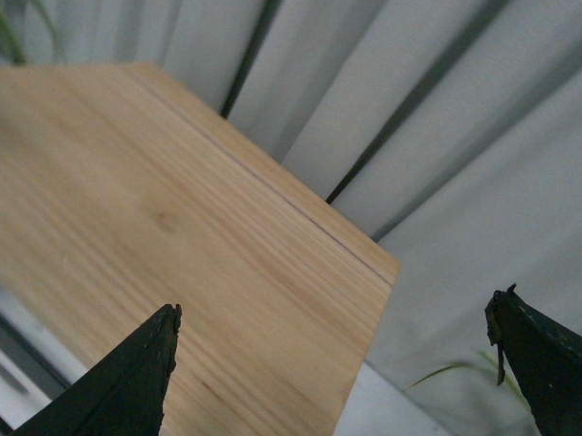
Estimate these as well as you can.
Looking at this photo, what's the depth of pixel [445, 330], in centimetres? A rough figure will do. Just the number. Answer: 45
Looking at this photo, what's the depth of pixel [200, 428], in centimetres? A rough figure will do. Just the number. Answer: 18
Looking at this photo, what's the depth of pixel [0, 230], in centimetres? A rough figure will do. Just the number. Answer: 20
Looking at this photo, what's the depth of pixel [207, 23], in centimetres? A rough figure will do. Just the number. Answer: 41
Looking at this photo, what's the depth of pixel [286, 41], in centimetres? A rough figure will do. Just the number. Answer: 37
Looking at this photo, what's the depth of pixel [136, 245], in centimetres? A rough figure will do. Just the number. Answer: 24
